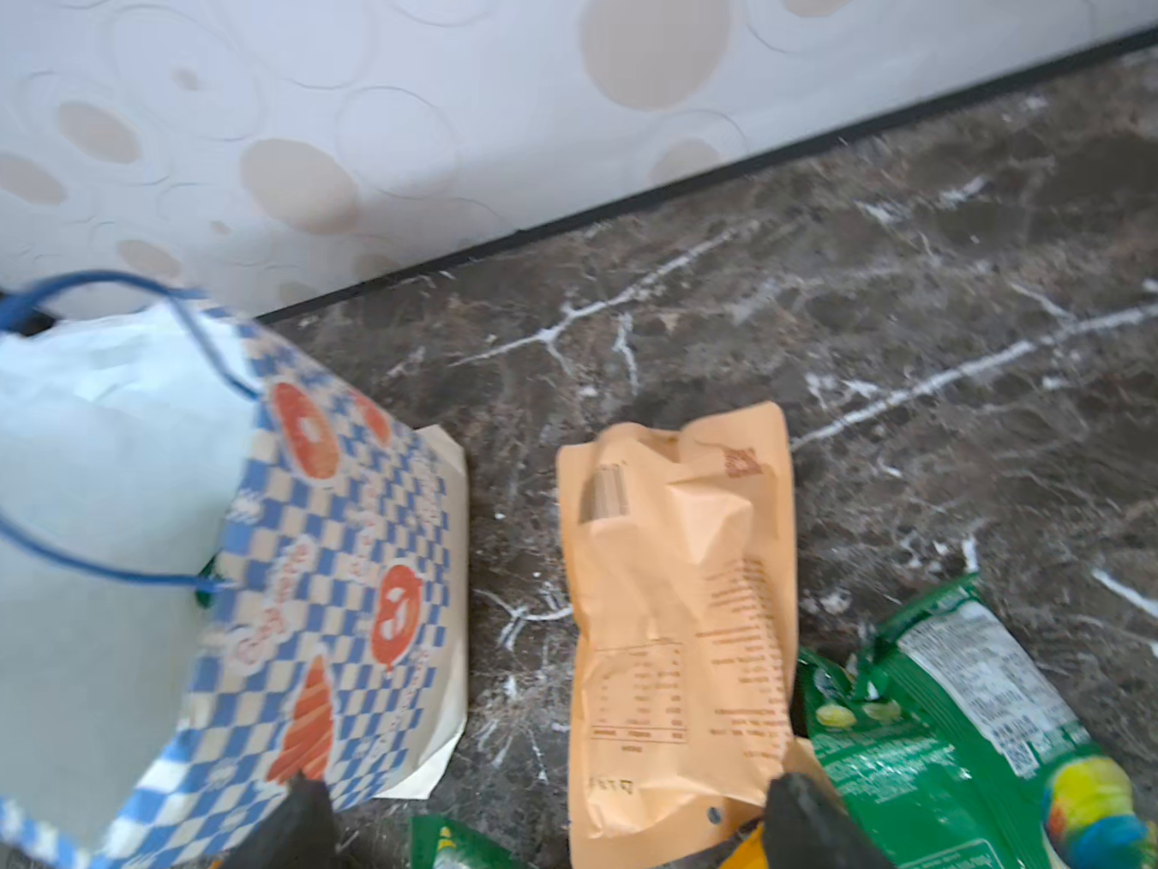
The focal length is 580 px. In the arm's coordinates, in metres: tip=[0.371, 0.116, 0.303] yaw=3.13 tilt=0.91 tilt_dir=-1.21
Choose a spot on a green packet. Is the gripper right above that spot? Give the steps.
Green packet: pixel (979, 786)
Going straight down, the gripper lands at: (746, 737)
Offset right in the picture: about 0.098 m
Offset up in the picture: about -0.018 m
Picture right, in the arm's axes = (cos(yaw), sin(yaw)) = (cos(3.13), sin(3.13)) = (-1.000, 0.012)
Picture up, in the arm's axes = (-sin(yaw), cos(yaw)) = (-0.012, -1.000)
Move = offset right * picture right + offset up * picture up = 0.098 * (-1.000, 0.012) + (-0.018) * (-0.012, -1.000) = (-0.098, 0.019) m
Target = tip + move = (0.371, 0.116) + (-0.098, 0.019) = (0.273, 0.135) m
Length of the move = sqrt((-0.098)^2 + 0.019^2) = 0.100 m
Lined up (within 0.02 m)? 0.100 >= 0.02, so no
